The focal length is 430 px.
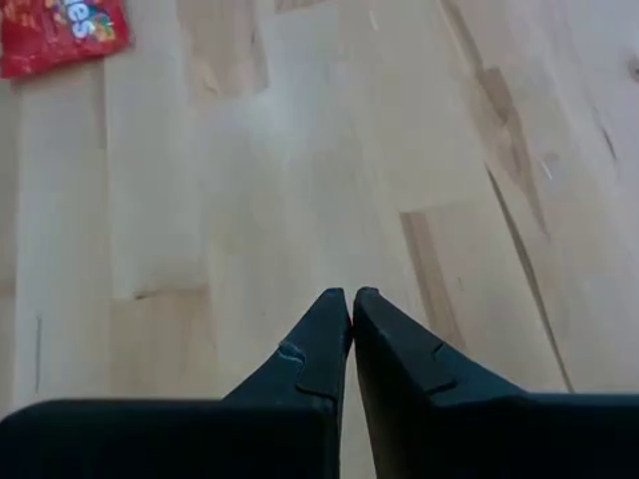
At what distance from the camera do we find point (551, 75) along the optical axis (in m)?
0.21

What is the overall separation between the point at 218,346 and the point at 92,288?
0.07 m

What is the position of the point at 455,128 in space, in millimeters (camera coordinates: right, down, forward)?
(65, -53, 208)

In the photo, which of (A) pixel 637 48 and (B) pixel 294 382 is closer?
(B) pixel 294 382

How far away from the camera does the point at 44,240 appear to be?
20.4 cm

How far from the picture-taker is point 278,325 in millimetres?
183

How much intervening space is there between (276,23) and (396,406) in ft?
0.74

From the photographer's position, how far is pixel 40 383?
0.18 metres

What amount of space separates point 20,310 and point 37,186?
6.3 centimetres

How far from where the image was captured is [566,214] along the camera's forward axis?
19.0cm

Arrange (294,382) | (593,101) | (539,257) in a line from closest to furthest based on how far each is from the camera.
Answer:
(294,382), (539,257), (593,101)

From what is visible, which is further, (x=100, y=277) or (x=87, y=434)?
(x=100, y=277)

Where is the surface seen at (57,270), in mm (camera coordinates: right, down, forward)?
(-122, 15, 199)

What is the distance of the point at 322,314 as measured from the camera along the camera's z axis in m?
0.09

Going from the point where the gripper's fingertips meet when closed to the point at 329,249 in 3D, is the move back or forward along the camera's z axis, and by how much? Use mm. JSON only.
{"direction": "forward", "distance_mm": 83}

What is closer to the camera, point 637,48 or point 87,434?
point 87,434

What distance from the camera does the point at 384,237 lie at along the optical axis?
0.631ft

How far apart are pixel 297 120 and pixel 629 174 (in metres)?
0.15

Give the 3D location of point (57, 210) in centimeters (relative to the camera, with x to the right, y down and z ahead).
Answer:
(-12.8, -1.4, 20.9)

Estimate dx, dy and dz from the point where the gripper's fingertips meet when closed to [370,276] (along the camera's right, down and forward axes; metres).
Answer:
(0.013, -0.003, 0.078)

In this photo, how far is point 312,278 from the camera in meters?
0.19

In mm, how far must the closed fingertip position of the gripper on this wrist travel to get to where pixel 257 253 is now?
94

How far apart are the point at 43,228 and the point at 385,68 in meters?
0.19

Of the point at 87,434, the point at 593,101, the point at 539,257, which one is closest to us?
the point at 87,434

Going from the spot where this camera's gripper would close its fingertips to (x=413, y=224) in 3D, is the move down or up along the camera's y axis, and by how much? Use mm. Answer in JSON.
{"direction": "up", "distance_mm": 26}

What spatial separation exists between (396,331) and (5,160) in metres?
0.23

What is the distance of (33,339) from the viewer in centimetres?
18.9
